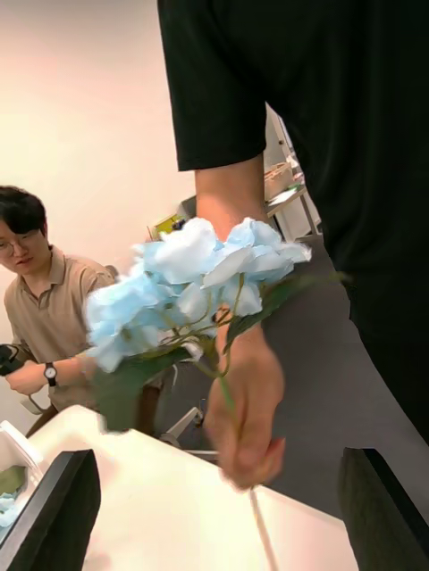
**What's the range from the camera to pixel (151, 492)? Give it in feet.**
Depth: 1.9ft.

**What's the range from the camera to pixel (63, 327)? Give it in feet.**
Depth: 3.5ft.

**What's the range from the camera to pixel (167, 201)? Give it in feet.**
Depth: 8.0ft.

**What's the range from the camera to pixel (109, 84)? Give it in feet.**
Depth: 7.3ft.

**What's the range from the camera to pixel (185, 390)? Give it in feet.**
Depth: 7.2ft.

